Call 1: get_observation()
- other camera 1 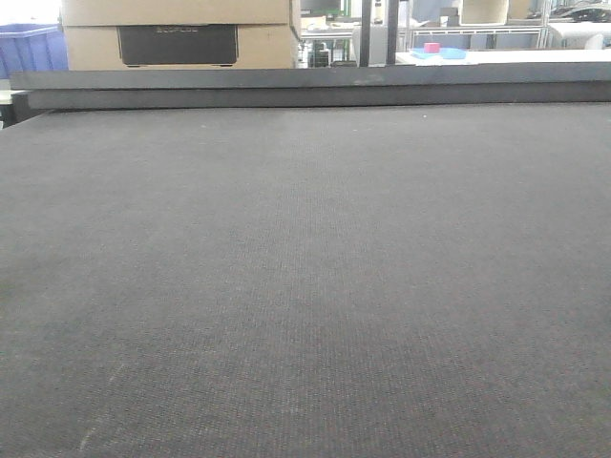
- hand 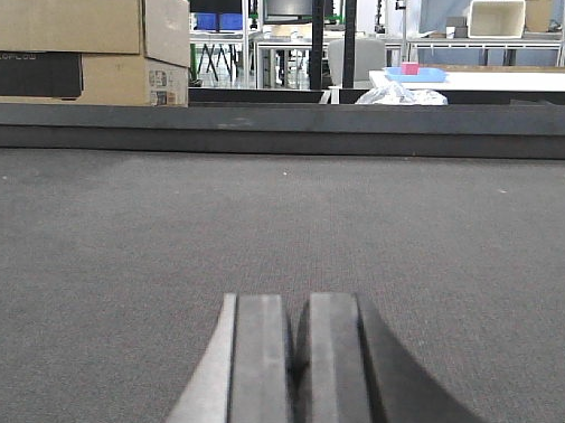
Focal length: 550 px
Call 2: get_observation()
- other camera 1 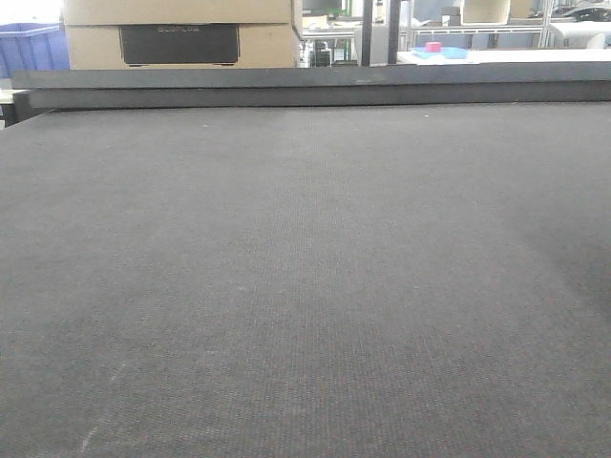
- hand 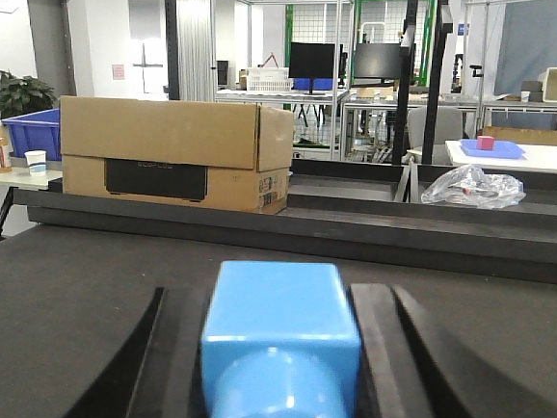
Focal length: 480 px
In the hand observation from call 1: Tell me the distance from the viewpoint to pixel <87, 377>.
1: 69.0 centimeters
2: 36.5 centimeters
2
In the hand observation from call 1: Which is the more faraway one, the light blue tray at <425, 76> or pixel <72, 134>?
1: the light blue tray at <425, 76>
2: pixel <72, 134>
1
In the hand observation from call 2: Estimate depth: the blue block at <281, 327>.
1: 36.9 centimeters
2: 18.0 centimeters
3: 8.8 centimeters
3
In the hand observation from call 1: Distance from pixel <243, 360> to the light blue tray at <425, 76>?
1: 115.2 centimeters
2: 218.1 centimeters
2
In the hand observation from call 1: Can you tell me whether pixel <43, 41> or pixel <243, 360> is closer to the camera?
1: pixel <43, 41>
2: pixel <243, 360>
2
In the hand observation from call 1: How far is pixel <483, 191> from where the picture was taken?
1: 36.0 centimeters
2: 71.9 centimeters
2
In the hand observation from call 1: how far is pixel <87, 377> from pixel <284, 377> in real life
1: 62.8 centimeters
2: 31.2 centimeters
2
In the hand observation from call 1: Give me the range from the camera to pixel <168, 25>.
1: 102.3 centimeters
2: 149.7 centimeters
1
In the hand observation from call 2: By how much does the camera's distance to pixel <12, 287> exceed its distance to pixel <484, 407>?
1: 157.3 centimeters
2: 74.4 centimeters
2
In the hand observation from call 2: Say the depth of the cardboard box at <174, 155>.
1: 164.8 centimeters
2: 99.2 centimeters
2
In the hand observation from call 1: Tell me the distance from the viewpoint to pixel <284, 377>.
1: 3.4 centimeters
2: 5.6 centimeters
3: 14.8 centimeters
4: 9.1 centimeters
4
